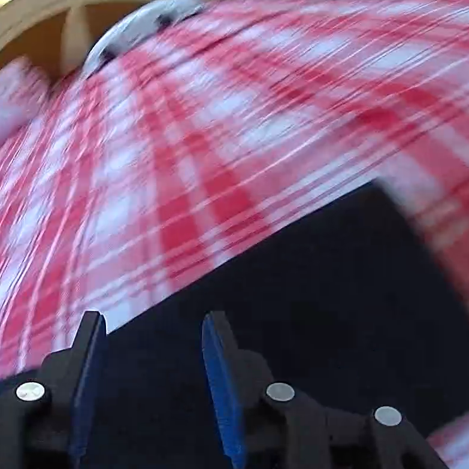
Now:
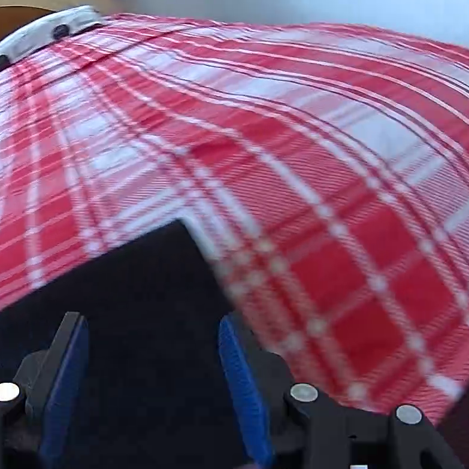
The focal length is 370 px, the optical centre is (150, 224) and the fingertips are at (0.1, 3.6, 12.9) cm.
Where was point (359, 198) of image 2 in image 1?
out of view
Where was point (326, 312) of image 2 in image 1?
out of view
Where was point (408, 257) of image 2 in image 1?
out of view
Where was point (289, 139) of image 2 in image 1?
[446, 104]
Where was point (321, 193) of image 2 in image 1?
out of view
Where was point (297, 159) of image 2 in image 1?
[459, 123]
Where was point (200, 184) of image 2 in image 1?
[376, 149]
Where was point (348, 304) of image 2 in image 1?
out of view
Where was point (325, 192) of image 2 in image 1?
out of view
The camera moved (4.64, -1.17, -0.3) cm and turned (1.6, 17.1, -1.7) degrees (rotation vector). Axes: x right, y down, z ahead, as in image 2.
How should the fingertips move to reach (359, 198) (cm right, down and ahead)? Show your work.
Same point in image 1: out of view, so can't triangulate
Estimated depth ≈ 19.2 cm
Right of the camera ≈ 12.3 cm
Down from the camera ≈ -1.5 cm
Offset = (right, down, depth) - fingertips = (12.3, -1.5, 19.2) - (0.1, 3.6, 12.9) = (12.2, -5.1, 6.3) cm
If I closed now, would that point be between the fingertips? no
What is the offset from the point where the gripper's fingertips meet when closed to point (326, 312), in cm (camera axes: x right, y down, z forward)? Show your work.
Same point in image 1: out of view, so can't triangulate
Estimated depth ≈ 16.3 cm
Right of the camera ≈ 8.7 cm
Down from the camera ≈ 4.3 cm
Offset = (right, down, depth) - fingertips = (8.7, 4.3, 16.3) - (0.1, 3.6, 12.9) = (8.6, 0.7, 3.4) cm
If I closed now, would that point be between the fingertips? no
